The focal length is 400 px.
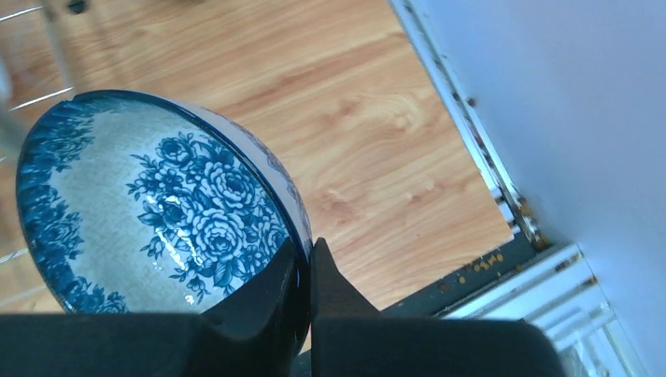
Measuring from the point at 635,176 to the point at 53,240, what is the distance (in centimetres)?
40.2

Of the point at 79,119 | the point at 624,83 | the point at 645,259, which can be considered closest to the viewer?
the point at 79,119

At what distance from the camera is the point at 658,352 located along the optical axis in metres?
0.399

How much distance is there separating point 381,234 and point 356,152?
8.9cm

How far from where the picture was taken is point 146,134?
0.153 m

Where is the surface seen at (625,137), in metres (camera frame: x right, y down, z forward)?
(0.233, -0.041, 0.324)

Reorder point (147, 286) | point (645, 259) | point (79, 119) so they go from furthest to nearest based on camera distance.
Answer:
point (645, 259), point (147, 286), point (79, 119)

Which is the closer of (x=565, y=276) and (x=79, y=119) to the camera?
(x=79, y=119)

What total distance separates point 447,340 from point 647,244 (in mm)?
417

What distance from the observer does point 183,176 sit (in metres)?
0.166

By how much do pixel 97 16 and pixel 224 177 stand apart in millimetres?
366

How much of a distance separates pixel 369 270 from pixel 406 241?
5.0 centimetres

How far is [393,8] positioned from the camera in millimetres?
460

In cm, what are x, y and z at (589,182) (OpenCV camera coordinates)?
(23.9, -0.5, 37.8)

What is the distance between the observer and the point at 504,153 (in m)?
0.464

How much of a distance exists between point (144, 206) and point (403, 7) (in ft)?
1.309

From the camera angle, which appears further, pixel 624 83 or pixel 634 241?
pixel 634 241

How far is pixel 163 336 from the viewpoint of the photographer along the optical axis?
32 mm

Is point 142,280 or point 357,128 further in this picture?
point 357,128

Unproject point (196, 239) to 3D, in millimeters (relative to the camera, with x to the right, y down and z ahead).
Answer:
(-60, 22, 175)

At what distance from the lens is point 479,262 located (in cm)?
43.4

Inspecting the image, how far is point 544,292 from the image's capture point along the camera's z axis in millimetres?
431

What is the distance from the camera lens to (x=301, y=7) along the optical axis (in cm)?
44.3
